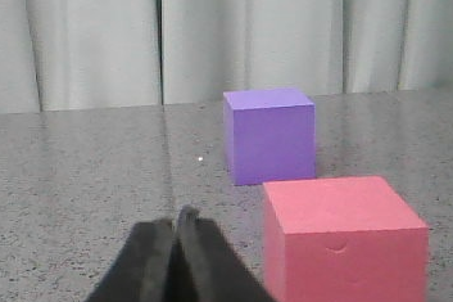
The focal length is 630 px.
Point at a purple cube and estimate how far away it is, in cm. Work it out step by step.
Position in the image: (271, 134)
Opposite edges: (226, 138), (315, 133)
Span in the image = √((315 - 226)² + (138 - 133)²) = 89 px
Actual span ≈ 6.5 cm
Depth = focal length · actual span / span in the image = 630 · 6.5 / 89 = 46.0 cm
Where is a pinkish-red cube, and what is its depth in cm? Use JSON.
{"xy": [347, 262], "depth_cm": 26.7}
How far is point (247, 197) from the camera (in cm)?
45.4
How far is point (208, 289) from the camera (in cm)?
8.6
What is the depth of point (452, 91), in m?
0.711
